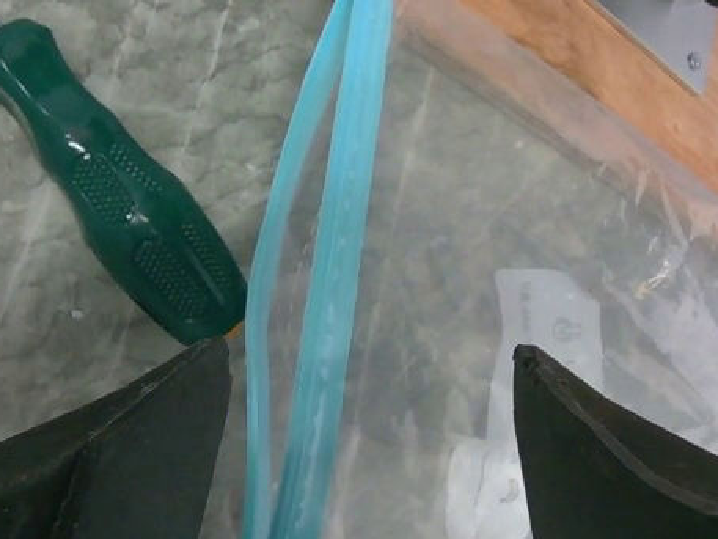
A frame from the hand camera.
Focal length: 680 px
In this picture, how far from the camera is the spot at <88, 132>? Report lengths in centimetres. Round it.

16 centimetres

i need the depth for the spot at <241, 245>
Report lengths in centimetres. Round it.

20 centimetres

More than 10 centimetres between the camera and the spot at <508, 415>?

Yes

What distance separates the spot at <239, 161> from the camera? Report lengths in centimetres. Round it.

20 centimetres

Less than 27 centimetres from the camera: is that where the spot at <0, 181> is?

Yes

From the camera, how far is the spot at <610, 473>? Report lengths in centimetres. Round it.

8 centimetres

